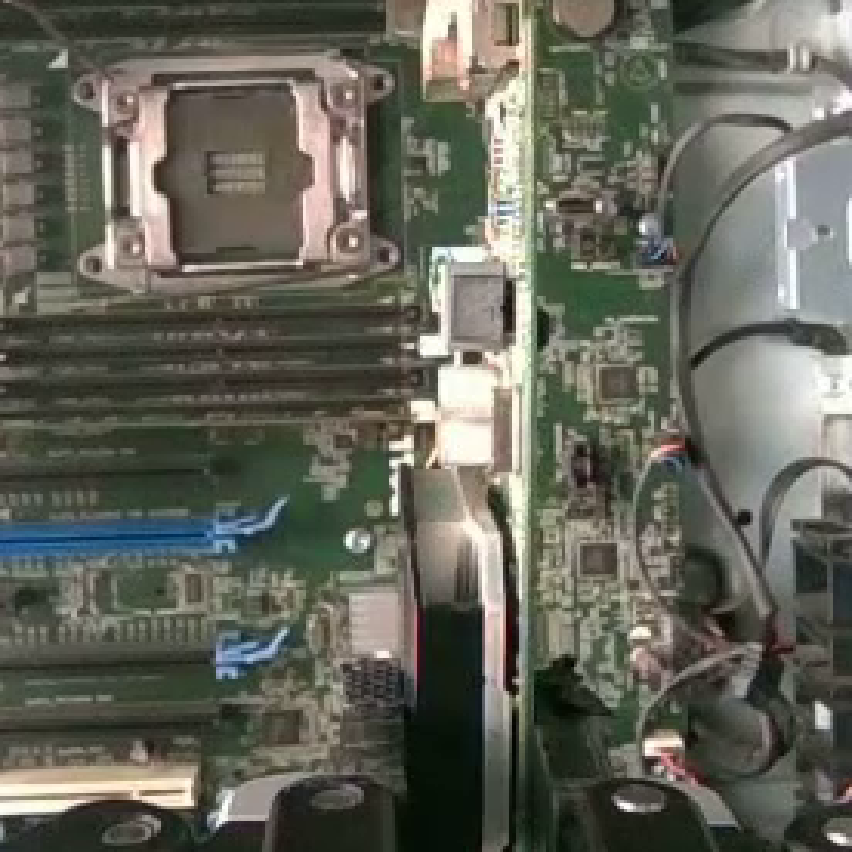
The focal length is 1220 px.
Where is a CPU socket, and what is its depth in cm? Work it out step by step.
Location: (239, 183)
Edge pixels: (104, 176), (366, 169)
Apparent size = √((366 - 104)² + (176 - 169)²) = 262 px
Real size ≈ 8.4 cm
Distance from the camera = focal length × real size / apparent size = 1220 × 8.4 / 262 = 39.1 cm
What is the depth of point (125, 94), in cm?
38.7
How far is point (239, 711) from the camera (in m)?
0.399
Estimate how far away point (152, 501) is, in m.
0.394
